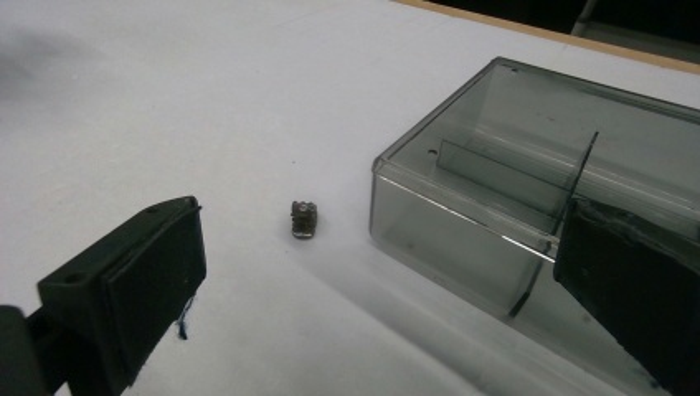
[request] depth check: pixel (47,259) vs the box at (530,183), which is farther
[reply] the box at (530,183)
[request] Give me the range from the camera to pixel (134,129).
[reply] approximately 22 centimeters
[request] checking depth order, pixel (425,248) or pixel (562,172) nearer the camera?
[reply] pixel (425,248)
[request] what depth is pixel (474,89) at
[reply] approximately 18 centimeters
[request] What distance is pixel (468,124) from the camera at?
[reply] approximately 20 centimeters
[request] Say the depth of pixel (476,198).
[reply] approximately 18 centimeters
[request] How far is the box at (530,183) to pixel (474,89)?
[reply] approximately 6 centimeters
